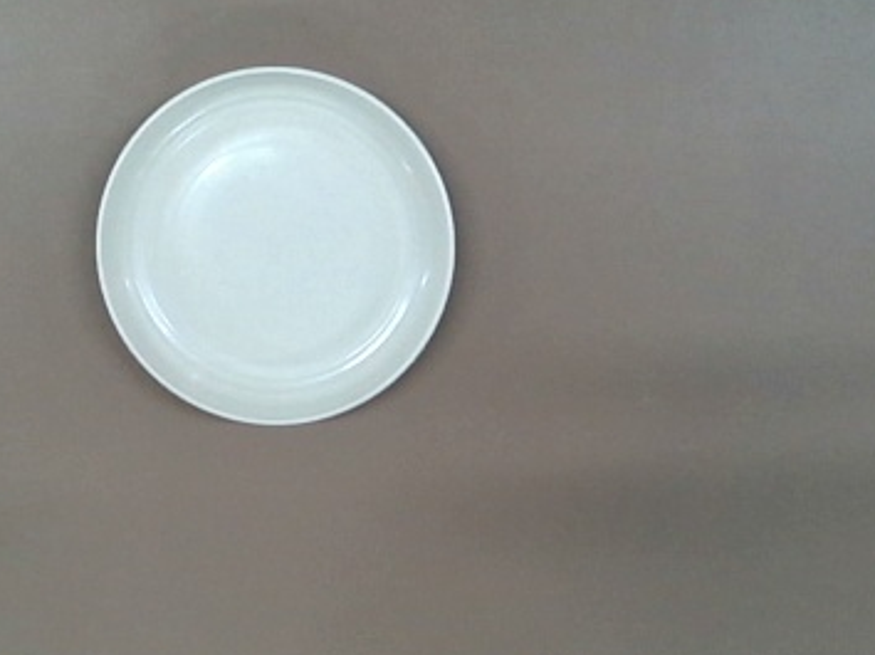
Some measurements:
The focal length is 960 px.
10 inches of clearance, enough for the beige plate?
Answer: Yes.
